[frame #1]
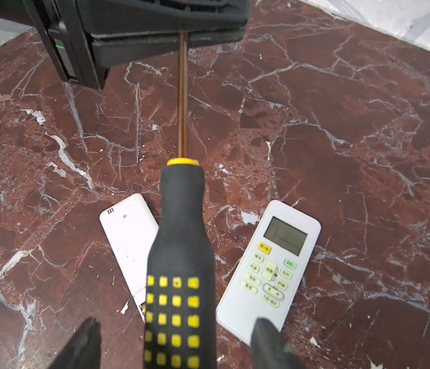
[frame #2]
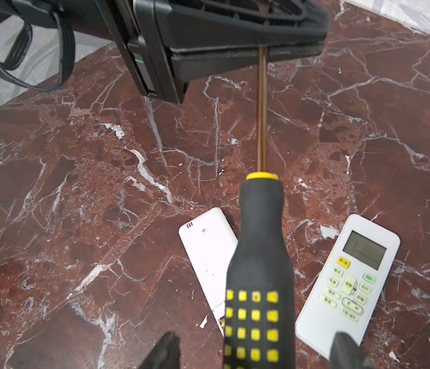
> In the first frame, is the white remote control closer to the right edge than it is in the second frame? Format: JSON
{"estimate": "no"}
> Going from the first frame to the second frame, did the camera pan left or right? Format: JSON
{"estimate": "left"}
